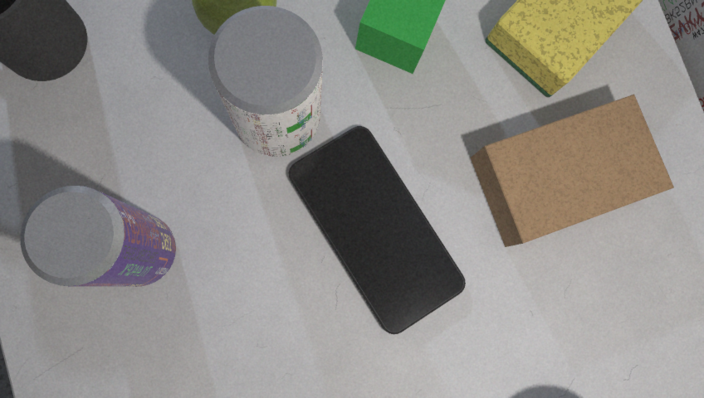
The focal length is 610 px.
**Compute the depth of the can at (95, 240) in camera coordinates. (in cm)**
31.7

**Depth of pixel (509, 133) from the viewer (cm)?**
48.1

**Looking at this photo, what's the depth of the phone at (377, 230) (cm)?**
45.4

**depth from camera for the box at (570, 171)
(in cm)**
43.6

**Looking at this photo, what's the depth of pixel (145, 370) (cm)?**
43.7

